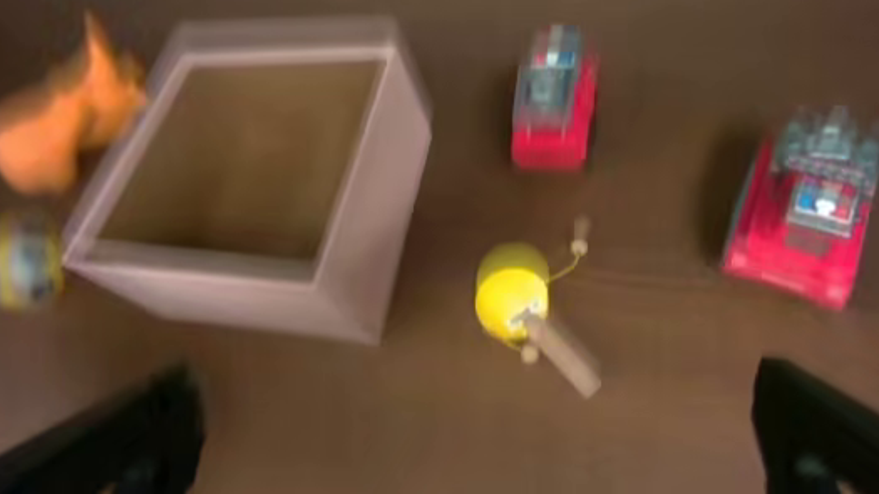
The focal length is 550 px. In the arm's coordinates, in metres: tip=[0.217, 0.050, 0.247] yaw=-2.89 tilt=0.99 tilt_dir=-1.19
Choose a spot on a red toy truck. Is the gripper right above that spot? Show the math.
Red toy truck: pixel (558, 72)
Where the gripper would land: (550, 483)
Offset right in the image ≈ 0.027 m
Offset up in the image ≈ 0.246 m
Image right, in the arm's axes = (cos(yaw), sin(yaw)) = (cos(-2.89), sin(-2.89)) = (-0.969, -0.249)
Image up, in the arm's axes = (-sin(yaw), cos(yaw)) = (0.249, -0.969)
Move = offset right × image right + offset up × image up = 0.027 × (-0.969, -0.249) + 0.246 × (0.249, -0.969) = (0.035, -0.245) m
New position = tip + move = (0.217, 0.050) + (0.035, -0.245) = (0.252, -0.195) m
Distance to move = √(0.035² + (-0.245)²) = 0.247 m
Lined up (within 0.02 m)? 0.247 ≥ 0.02, so no
